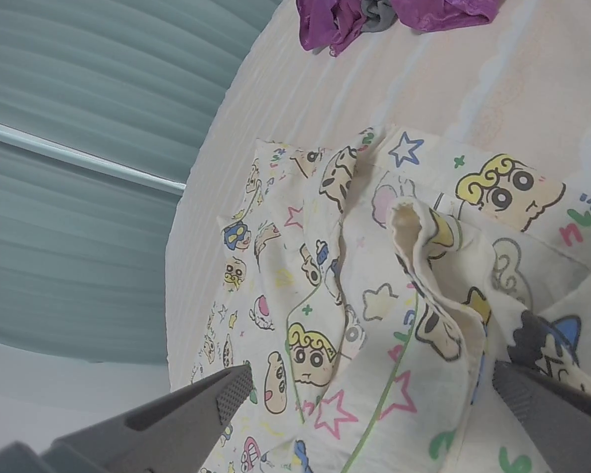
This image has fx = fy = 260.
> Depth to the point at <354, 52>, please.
about 250 mm
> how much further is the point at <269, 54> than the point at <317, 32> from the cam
about 339 mm
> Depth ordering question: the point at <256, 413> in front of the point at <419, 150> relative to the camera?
no
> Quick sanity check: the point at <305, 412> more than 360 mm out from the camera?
no
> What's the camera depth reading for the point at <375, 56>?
about 214 mm
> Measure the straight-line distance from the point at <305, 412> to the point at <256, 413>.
about 117 mm
